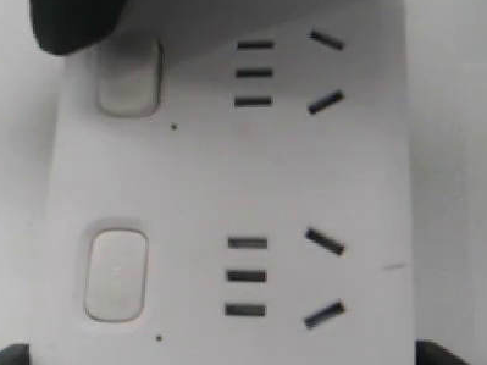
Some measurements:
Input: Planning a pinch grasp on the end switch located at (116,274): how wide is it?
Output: Approximately 1.1 cm.
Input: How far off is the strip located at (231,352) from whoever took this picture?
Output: Estimated at 10.8 cm.
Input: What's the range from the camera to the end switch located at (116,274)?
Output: Roughly 11.5 cm from the viewpoint.
